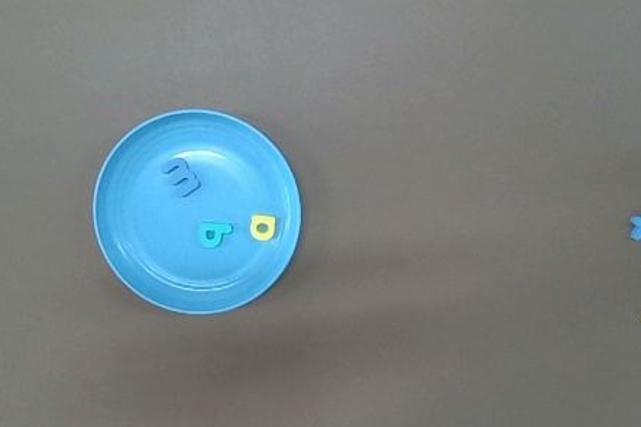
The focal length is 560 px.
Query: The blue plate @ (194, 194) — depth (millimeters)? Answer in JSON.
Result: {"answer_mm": 552}
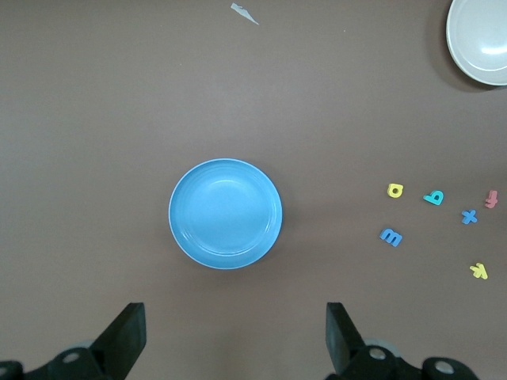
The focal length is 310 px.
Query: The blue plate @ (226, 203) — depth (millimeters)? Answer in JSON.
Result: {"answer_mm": 552}
